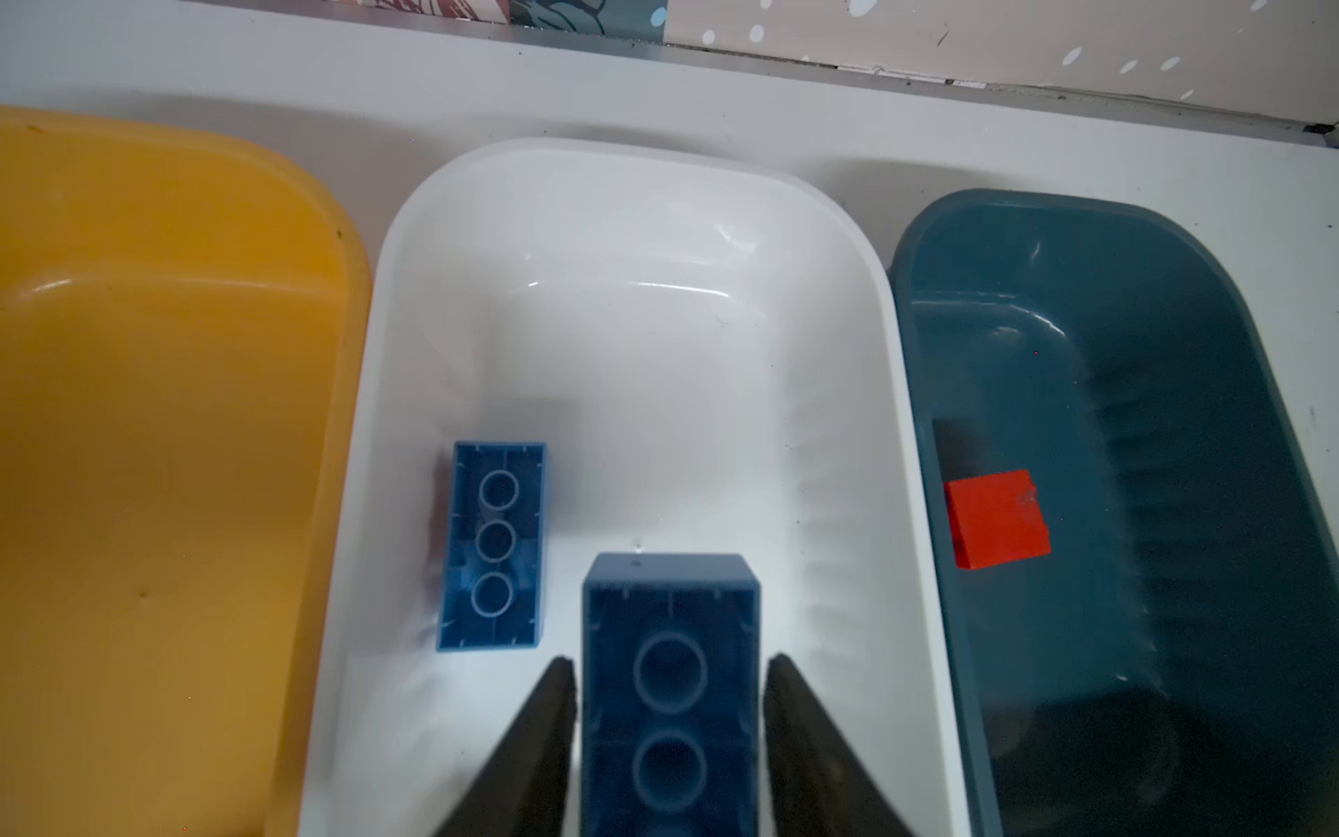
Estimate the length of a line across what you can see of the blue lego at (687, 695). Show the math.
Physical span ≈ 3.0 cm
Endpoints: (581, 694), (757, 696)
Span in pixels = √((757 - 581)² + (696 - 694)²) = 176 px
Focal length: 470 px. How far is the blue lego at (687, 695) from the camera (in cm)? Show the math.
Depth = focal length × physical span / span in pixels = 470 × 3.0 / 176 = 8.0 cm
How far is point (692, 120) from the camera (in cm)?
24.9
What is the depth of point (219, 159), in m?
0.134
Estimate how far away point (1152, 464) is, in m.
0.219
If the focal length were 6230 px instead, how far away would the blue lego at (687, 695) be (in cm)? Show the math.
Depth = focal length × physical span / span in pixels = 6230 × 3.0 / 176 = 106.2 cm
